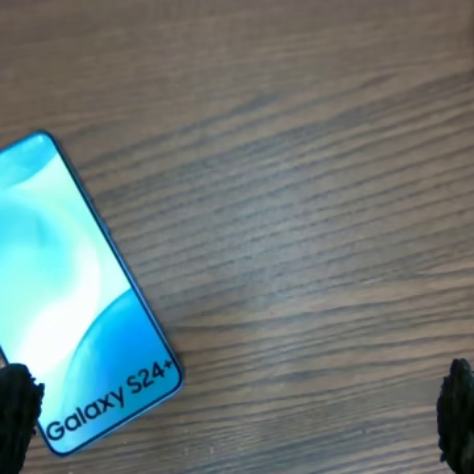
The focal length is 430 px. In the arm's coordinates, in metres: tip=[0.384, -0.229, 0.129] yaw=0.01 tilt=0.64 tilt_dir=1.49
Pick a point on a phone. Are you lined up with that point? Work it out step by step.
Phone: pixel (69, 317)
Where the gripper would land if lowered vertically: (226, 347)
Error right in the image ≈ -0.081 m
Error up in the image ≈ 0.015 m
Image right, in the arm's axes = (cos(yaw), sin(yaw)) = (cos(0.01), sin(0.01)) = (1.000, 0.010)
Image up, in the arm's axes = (-sin(yaw), cos(yaw)) = (-0.010, 1.000)
Move = error right × image right + error up × image up = -0.081 × (1.000, 0.010) + 0.015 × (-0.010, 1.000) = (-0.081, 0.014) m
Goal = tip + move = (0.384, -0.229) + (-0.081, 0.014) = (0.303, -0.215) m
Length of the move = √((-0.081)² + 0.014²) = 0.082 m
Lined up (within 0.02 m)? 0.082 ≥ 0.02, so no
